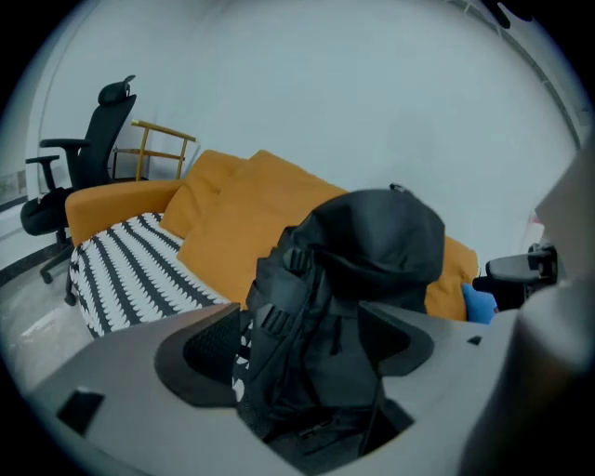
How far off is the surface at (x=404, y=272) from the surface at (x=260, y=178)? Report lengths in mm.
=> approx 320 mm
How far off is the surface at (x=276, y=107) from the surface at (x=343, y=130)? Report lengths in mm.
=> approx 315 mm
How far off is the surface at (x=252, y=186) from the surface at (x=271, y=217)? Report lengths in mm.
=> approx 94 mm
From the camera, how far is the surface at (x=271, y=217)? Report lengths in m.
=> It's about 0.267 m away.
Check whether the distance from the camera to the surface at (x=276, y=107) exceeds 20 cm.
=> Yes
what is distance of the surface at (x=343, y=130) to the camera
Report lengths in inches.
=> Roughly 18.3 in from the viewpoint.
